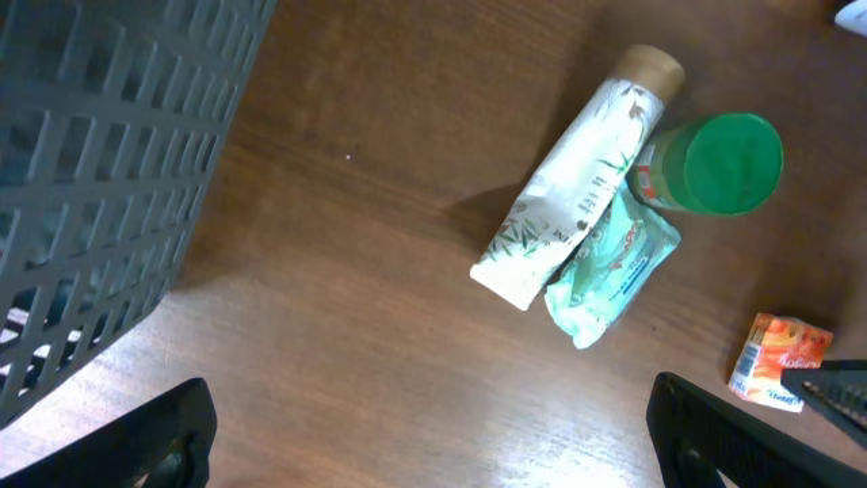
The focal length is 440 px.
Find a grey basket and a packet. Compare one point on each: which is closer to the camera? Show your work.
Grey basket: pixel (125, 72), depth ≈ 17.8 cm
Packet: pixel (633, 239), depth ≈ 32.4 cm
Compare the depths: 17.8 < 32.4
Answer: grey basket
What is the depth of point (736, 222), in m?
0.371
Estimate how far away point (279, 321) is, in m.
0.371
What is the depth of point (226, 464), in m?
0.388
